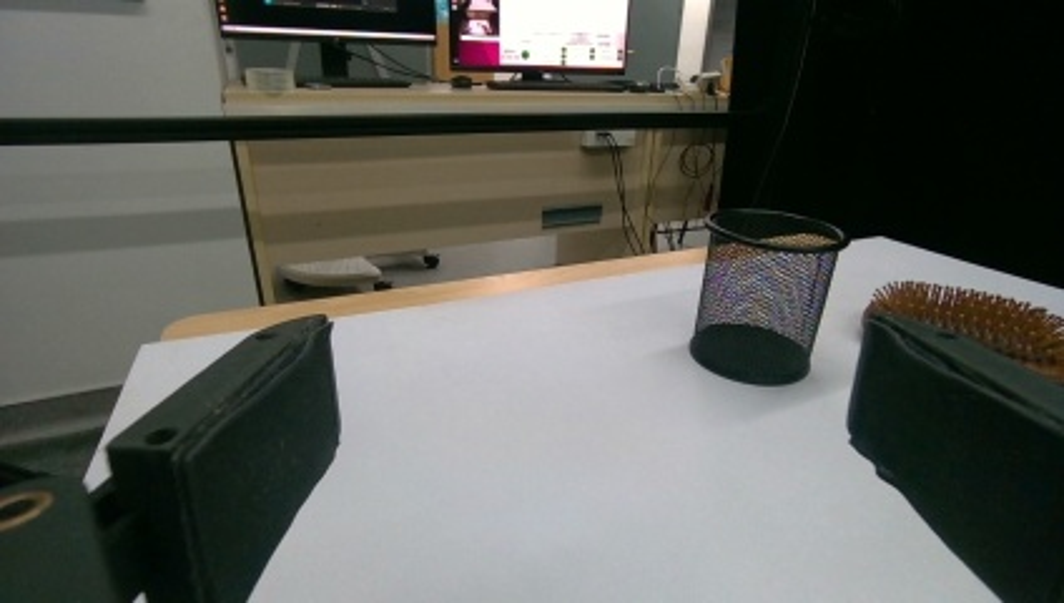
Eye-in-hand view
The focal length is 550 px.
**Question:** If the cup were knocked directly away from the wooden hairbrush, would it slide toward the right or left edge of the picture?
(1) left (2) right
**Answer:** (1) left

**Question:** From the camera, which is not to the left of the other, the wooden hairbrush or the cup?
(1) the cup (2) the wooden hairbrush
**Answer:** (2) the wooden hairbrush

